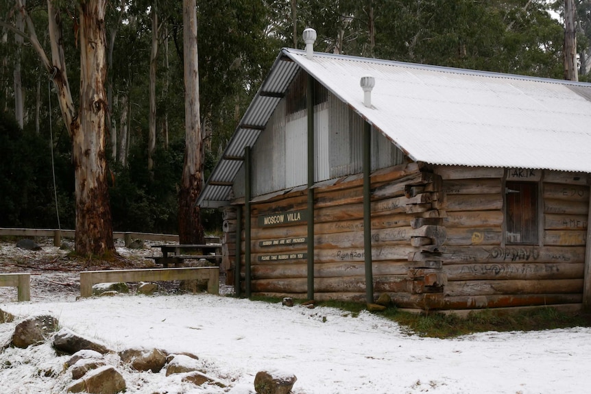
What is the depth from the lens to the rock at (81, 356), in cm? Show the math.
Edges: (64, 364), (102, 354)
Physical size across the line of sight ≈ 41.7 cm
Size in pixels = √((102 − 64)² + (364 − 354)²) = 39 px
Focal length ≈ 770 px
Distance from the camera = focal length × physical size ÷ size in pixels = 770 × 41.7 ÷ 39 = 823.3 cm
